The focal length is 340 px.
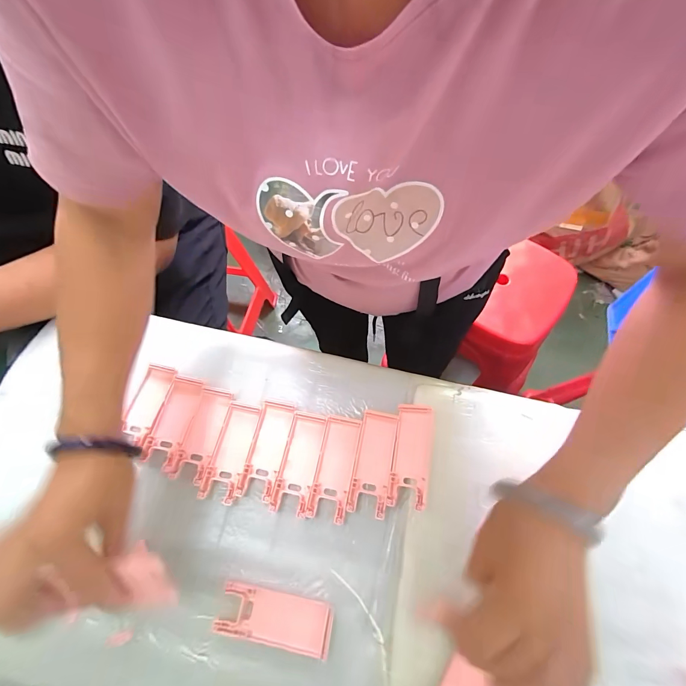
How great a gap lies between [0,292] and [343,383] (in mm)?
438

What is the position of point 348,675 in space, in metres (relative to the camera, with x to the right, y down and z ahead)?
(0.005, 0.290, 0.296)

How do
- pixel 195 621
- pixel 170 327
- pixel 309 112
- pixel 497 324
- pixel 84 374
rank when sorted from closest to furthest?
pixel 309 112
pixel 84 374
pixel 195 621
pixel 170 327
pixel 497 324

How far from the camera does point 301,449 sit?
37.8cm

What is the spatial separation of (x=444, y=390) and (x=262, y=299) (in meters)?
0.959

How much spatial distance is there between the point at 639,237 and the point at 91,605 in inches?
62.84

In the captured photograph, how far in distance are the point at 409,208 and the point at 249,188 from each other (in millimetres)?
112

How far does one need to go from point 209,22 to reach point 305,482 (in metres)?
0.364

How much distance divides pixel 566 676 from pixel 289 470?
260 mm

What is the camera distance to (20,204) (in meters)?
0.577

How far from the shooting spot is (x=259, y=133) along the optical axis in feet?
0.683

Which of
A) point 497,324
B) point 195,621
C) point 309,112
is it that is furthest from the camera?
point 497,324

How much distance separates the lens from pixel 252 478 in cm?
36.9

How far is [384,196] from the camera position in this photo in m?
0.239

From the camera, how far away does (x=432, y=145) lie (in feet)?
0.645

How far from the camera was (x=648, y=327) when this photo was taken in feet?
0.840

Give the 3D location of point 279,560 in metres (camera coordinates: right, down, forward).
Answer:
(-0.062, 0.215, 0.336)

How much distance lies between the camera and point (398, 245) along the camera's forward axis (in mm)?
265

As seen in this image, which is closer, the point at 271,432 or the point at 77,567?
the point at 77,567

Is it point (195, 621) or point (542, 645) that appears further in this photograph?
point (195, 621)

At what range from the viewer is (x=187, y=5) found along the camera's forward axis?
0.531 feet

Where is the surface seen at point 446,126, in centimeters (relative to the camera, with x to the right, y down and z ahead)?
(5.7, -11.8, 18.7)

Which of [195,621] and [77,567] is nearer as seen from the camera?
[77,567]
